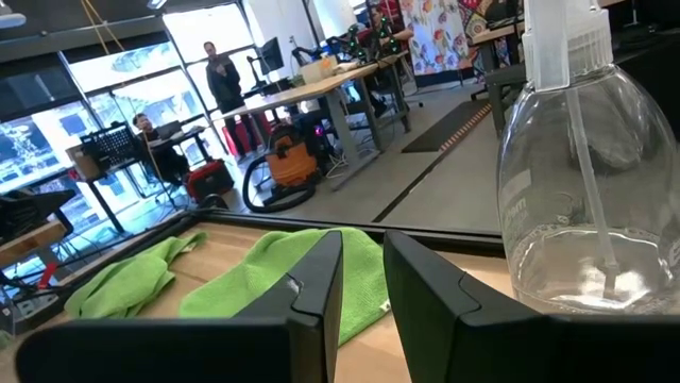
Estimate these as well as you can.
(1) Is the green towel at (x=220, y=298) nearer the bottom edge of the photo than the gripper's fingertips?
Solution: Yes.
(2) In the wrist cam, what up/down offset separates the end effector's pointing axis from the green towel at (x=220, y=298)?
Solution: Down by 8.8 in.
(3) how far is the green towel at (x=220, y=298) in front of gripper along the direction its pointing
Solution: 10.3 in.
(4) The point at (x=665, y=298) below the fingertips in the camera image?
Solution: Yes.
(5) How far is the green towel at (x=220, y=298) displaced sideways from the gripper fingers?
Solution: Left by 6.3 in.
